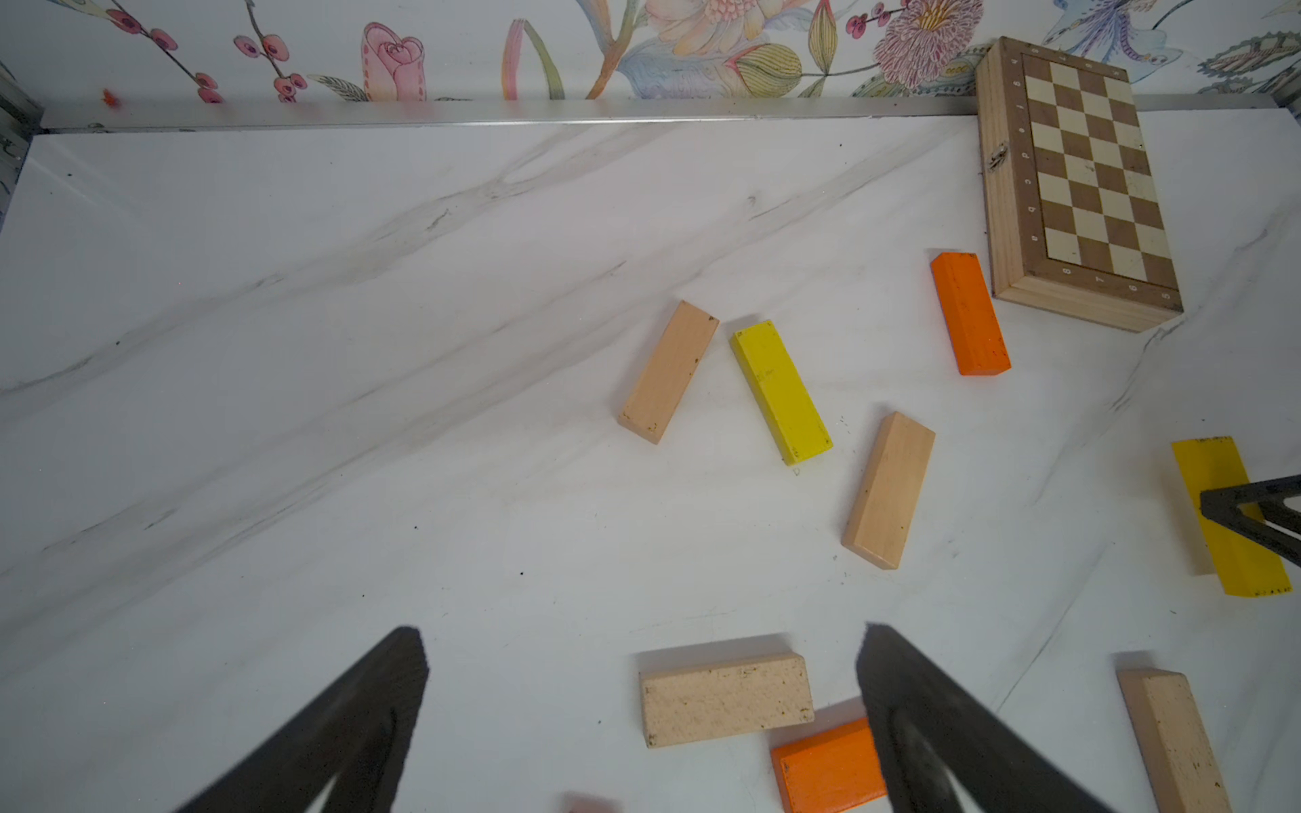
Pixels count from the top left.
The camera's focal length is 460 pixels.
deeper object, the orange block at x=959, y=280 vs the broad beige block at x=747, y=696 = orange block
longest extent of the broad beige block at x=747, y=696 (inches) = 3.5
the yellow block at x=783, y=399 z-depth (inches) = 11.4
